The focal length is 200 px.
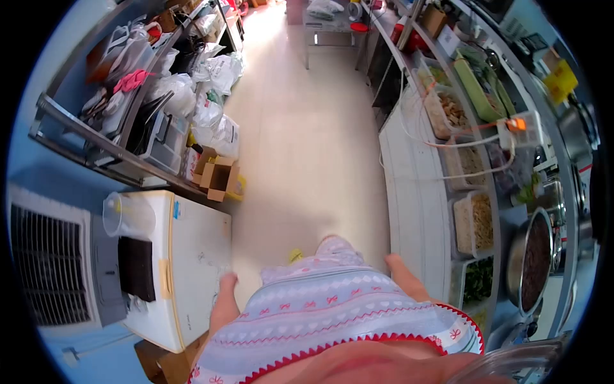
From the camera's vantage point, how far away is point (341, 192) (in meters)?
1.554

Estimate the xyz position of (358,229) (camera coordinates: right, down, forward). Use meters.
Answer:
(0.394, 0.264, 1.426)

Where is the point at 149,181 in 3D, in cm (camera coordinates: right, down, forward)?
(-94.0, -7.5, 90.8)

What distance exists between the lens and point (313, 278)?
1.056ft

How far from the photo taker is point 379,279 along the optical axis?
0.958 ft

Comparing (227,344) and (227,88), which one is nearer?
(227,344)

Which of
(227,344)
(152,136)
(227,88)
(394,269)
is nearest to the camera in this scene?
(227,344)

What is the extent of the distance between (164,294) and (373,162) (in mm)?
1633

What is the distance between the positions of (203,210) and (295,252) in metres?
0.695

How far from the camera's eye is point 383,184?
1.474 meters

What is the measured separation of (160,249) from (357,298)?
2.627 feet

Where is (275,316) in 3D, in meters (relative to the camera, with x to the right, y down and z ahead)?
(-0.043, 0.178, 0.243)

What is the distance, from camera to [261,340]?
0.672 ft

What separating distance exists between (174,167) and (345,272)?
1.005 metres

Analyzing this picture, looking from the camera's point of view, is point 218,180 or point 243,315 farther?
point 218,180

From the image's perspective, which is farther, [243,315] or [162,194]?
[162,194]

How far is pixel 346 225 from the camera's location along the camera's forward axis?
1.456 metres

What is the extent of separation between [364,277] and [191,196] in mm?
1252

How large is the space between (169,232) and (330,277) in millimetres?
745

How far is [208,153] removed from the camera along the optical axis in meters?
1.241

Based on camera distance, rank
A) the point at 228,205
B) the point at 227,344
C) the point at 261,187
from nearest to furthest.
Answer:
the point at 227,344 → the point at 228,205 → the point at 261,187

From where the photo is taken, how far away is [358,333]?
0.605 feet

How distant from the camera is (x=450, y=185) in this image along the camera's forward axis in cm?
67.8
